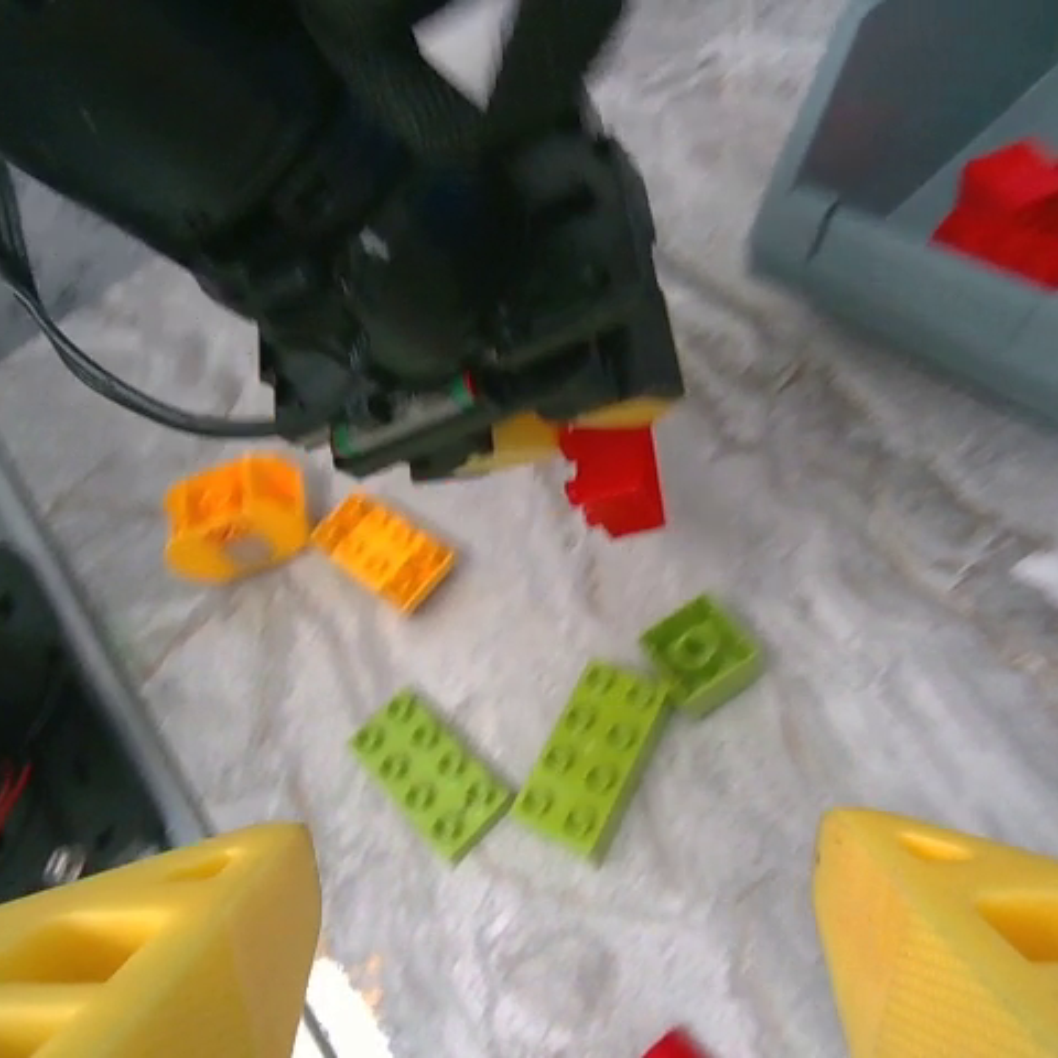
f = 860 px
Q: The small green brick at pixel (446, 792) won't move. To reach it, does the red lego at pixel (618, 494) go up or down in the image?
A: Down.
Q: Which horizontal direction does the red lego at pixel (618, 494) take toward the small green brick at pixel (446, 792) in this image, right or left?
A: Left.
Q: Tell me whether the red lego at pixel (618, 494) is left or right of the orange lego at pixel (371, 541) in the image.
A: Right.
